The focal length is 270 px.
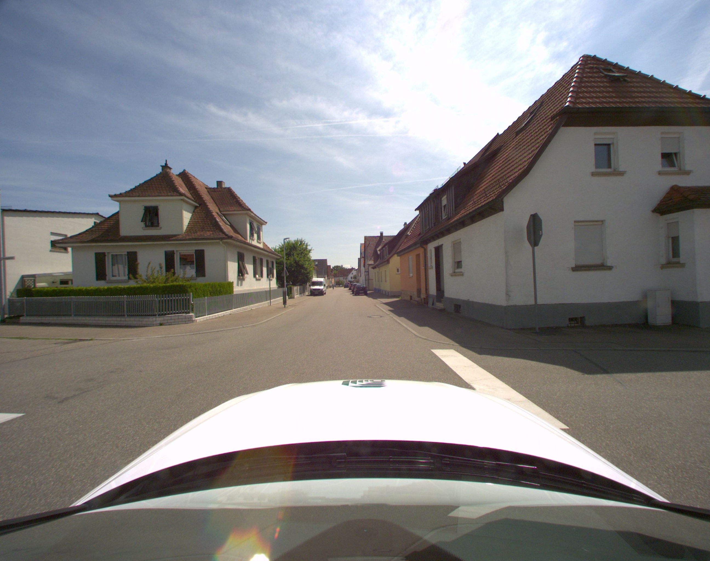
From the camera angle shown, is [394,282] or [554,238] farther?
[394,282]

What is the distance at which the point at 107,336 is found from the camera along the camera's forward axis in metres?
8.86

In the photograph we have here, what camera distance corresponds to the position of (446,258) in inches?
487

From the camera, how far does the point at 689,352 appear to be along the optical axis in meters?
5.30

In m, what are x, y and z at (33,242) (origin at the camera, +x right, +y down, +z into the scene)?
(-21.91, -2.41, 17.82)

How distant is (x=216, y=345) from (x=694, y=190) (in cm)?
1407

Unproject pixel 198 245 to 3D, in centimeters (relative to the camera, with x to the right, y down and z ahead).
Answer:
(-989, -201, 1626)

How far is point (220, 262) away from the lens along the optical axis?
53.7 ft

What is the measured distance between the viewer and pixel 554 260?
26.0ft

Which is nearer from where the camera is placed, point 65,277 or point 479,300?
point 479,300

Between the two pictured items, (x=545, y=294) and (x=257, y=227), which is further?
(x=257, y=227)

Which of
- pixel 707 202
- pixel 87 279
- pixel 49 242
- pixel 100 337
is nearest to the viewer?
pixel 707 202

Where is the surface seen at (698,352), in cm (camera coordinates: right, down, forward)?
(666, 144, 523)

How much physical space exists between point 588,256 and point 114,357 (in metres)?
12.9

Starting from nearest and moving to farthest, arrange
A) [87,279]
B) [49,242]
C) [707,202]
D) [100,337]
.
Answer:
[707,202] < [100,337] < [87,279] < [49,242]

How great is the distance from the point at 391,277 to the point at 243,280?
1475 cm

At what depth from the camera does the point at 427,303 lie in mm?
15038

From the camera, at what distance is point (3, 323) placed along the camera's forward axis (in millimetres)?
12549

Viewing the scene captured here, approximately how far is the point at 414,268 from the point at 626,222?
1078 cm

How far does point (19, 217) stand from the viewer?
17.1 metres

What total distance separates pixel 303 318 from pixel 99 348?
21.9ft

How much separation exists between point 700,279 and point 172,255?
22.6 meters

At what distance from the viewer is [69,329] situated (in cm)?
1047
